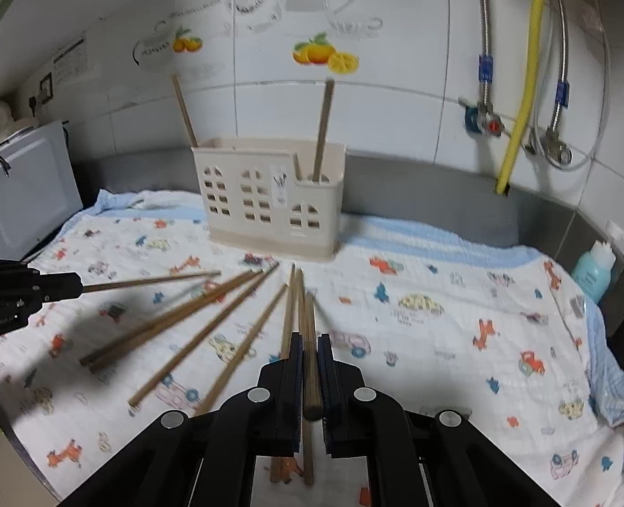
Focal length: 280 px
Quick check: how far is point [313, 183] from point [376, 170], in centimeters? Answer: 14.8 centimeters.
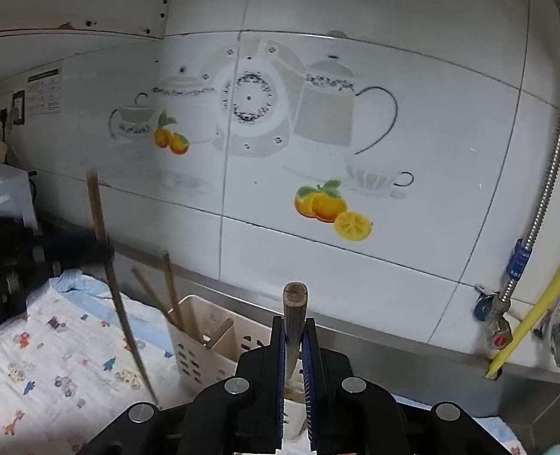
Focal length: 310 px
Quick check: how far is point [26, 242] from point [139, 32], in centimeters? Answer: 31.6 centimeters.
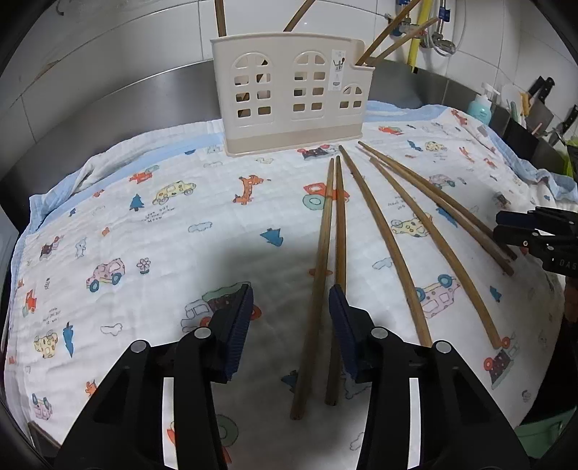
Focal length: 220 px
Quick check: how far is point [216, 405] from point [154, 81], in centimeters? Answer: 35.6 centimeters.
